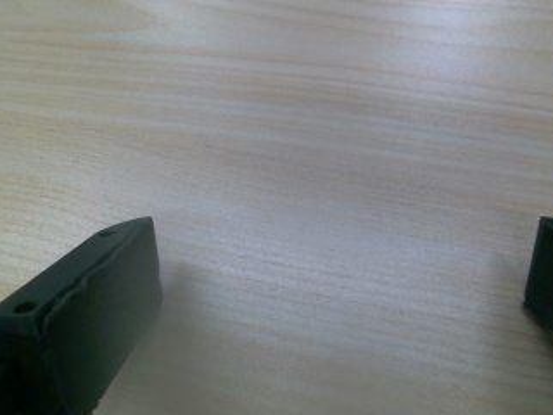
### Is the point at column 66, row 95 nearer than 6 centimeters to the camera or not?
no

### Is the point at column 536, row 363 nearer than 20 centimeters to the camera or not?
yes

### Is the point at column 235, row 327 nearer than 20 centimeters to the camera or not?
yes

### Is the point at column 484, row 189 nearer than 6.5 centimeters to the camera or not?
no

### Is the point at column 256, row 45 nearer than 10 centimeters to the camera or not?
no

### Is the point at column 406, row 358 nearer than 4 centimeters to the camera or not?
no

